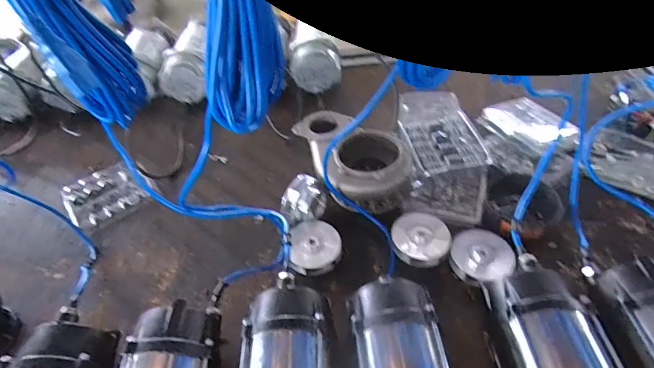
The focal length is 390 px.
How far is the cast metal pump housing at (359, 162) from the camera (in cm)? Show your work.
Edge pixels: (298, 122), (407, 195)
True size ≈ 26.7 cm
Size in the image = sqrt((407 - 298)^2 + (195 - 122)^2) = 131 px
Distance = focal length * true size / size in the image = 390 * 26.7 / 131 = 79.5 cm
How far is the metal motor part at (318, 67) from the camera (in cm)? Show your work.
Edge pixels: (315, 39), (315, 94)
True size ≈ 14.1 cm
Size in the image = 94 - 39 = 55 px
Distance = focal length * true size / size in the image = 390 * 14.1 / 55 = 100.0 cm
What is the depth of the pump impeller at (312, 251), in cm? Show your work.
Edge pixels: (315, 219), (315, 276)
True size ≈ 9.8 cm
Size in the image = 276 - 219 = 57 px
Distance = focal length * true size / size in the image = 390 * 9.8 / 57 = 67.1 cm
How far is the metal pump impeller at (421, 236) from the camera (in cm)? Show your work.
Edge pixels: (392, 240), (452, 240)
True size ≈ 10.1 cm
Size in the image = 452 - 392 = 60 px
Distance = focal length * true size / size in the image = 390 * 10.1 / 60 = 65.7 cm
